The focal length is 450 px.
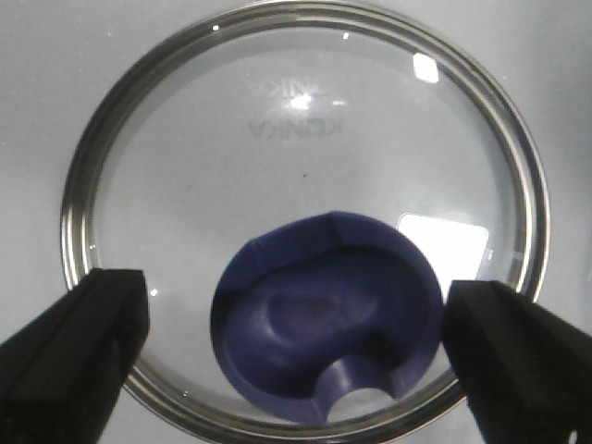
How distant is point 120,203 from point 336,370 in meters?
0.10

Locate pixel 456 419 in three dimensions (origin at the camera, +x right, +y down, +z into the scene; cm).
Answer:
(6.9, 9.4, 19.8)

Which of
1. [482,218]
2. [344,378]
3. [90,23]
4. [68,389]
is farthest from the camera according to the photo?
[482,218]

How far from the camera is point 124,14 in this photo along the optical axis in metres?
0.15

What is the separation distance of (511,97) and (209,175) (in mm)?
113

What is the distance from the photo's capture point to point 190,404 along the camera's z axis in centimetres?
18.6

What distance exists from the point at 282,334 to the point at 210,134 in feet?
0.25

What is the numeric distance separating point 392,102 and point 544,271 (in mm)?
86

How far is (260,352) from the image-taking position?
0.12 meters

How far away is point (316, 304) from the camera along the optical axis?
124 mm

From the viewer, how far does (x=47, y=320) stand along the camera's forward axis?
3.29 inches

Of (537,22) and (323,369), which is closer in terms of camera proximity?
(323,369)

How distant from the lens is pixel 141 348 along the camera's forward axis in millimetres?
99

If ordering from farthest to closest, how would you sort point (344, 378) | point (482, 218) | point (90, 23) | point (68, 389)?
point (482, 218) > point (90, 23) > point (344, 378) > point (68, 389)

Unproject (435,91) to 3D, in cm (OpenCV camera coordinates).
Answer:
(4.9, -3.9, 16.3)

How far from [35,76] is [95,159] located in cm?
3.3

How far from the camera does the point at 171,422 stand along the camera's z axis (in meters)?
0.18

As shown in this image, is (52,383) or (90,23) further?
(90,23)

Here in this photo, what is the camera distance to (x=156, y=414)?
7.18 inches

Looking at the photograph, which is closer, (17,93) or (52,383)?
(52,383)

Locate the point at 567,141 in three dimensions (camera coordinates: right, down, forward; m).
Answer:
(0.100, -0.022, 0.169)

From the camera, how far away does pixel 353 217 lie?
0.11m

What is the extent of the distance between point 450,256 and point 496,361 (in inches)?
4.05
